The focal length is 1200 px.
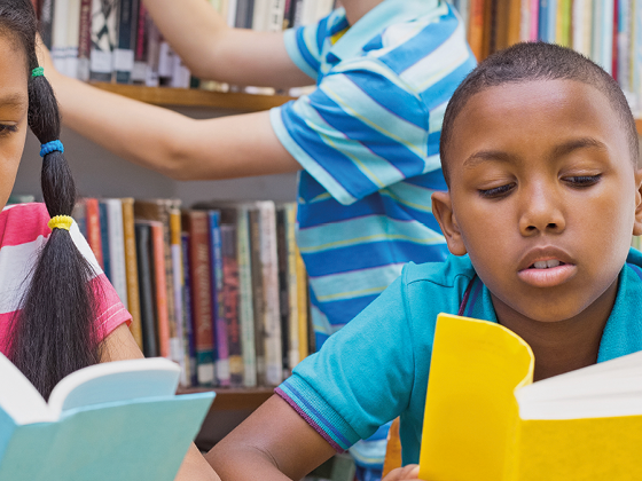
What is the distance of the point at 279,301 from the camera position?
2064 millimetres

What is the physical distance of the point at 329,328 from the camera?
175cm

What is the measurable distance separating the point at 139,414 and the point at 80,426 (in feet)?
0.12

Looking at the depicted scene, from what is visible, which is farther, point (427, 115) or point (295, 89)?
point (295, 89)

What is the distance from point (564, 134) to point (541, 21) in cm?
130

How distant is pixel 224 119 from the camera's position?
1.71m

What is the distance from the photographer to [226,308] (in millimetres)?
2030

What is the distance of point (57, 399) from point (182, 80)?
4.93 ft

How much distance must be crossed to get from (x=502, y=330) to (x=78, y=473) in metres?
0.26

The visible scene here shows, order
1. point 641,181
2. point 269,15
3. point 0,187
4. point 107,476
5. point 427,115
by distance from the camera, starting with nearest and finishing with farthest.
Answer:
point 107,476 < point 0,187 < point 641,181 < point 427,115 < point 269,15

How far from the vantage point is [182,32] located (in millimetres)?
1921

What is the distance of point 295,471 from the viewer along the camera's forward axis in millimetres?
1027

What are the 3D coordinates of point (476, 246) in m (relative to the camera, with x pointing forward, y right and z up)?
(1.03, 0.13, -0.01)

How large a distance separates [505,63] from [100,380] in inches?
24.8

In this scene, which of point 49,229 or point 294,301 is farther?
point 294,301

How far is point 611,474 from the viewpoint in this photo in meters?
0.69

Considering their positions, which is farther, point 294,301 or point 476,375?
point 294,301

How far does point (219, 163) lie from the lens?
1708 millimetres

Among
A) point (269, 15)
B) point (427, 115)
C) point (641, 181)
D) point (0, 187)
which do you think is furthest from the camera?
point (269, 15)

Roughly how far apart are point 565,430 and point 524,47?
1.87 ft

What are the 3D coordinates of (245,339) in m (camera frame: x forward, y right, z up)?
(2.05, -0.13, -0.17)

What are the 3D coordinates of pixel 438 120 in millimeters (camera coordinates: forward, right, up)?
(1611, 158, 161)

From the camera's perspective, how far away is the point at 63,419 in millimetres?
563
